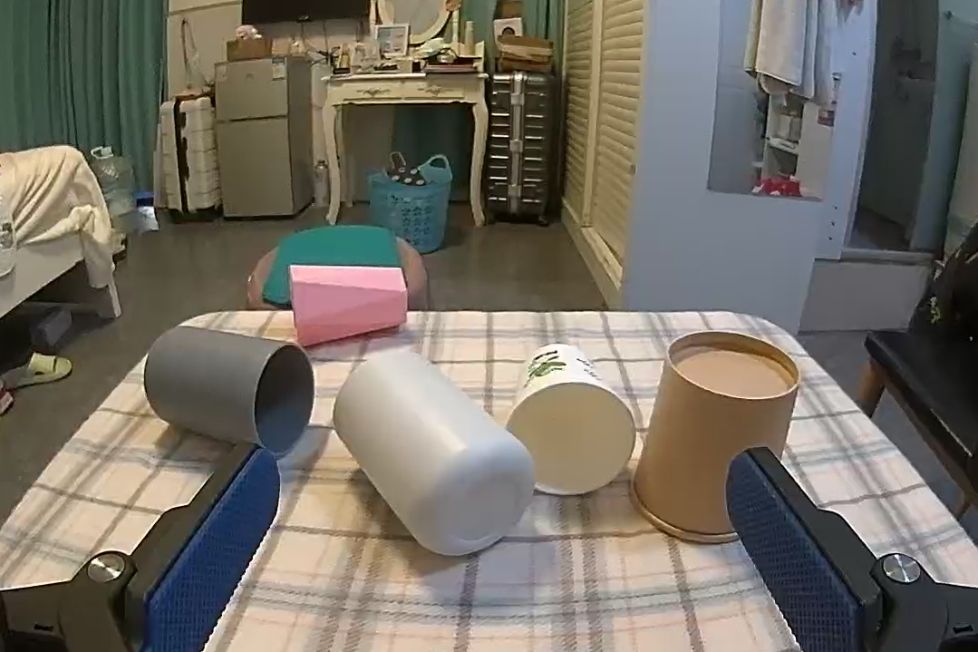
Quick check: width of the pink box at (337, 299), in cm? 5.9 centimeters
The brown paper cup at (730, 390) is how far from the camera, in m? 0.256 meters
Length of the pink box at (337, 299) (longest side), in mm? 98 millimeters
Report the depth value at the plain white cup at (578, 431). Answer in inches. 11.5 inches
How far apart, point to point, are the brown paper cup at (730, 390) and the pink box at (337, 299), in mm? 312 millimeters
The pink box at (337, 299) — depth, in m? 0.444 meters
